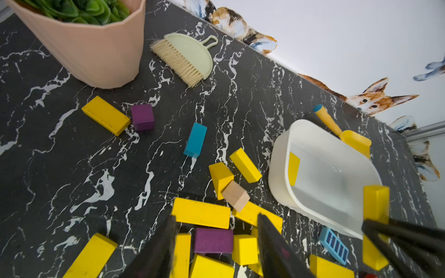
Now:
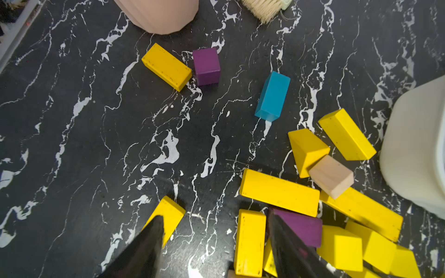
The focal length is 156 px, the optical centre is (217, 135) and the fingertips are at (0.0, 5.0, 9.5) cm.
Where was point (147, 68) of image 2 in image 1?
[86, 116]
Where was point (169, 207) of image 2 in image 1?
[100, 243]
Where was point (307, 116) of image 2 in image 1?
[222, 153]
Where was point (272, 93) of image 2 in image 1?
[194, 137]
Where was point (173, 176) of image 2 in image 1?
[107, 212]
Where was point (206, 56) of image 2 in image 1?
[142, 110]
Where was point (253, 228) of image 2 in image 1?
[180, 249]
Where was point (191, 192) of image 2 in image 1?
[124, 225]
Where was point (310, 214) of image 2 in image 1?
[224, 227]
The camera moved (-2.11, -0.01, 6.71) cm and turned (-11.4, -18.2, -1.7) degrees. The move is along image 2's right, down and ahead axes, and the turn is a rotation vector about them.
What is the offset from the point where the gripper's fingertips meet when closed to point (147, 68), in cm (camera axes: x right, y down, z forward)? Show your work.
In image 1: (86, 116)
Lens distortion: small, but non-square pixels can throw off triangulation
Depth ≈ 21.0 cm
Right of the camera ≈ -9.5 cm
Down from the camera ≈ -8.4 cm
Offset = (right, down, depth) - fingertips = (-9.5, -8.4, 21.0) - (0.0, 5.0, 9.5) = (-9.5, -13.4, 11.5) cm
Is that point where the fingertips would close? no
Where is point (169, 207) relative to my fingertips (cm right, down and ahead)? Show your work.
In image 1: (100, 243)
Lens distortion: small, but non-square pixels can throw off triangulation
Depth ≈ 17.1 cm
Right of the camera ≈ -5.3 cm
Down from the camera ≈ 7.4 cm
Offset = (right, down, depth) - fingertips = (-5.3, 7.4, 17.1) - (0.0, 5.0, 9.5) = (-5.3, 2.4, 7.6) cm
Is that point where the fingertips would close? no
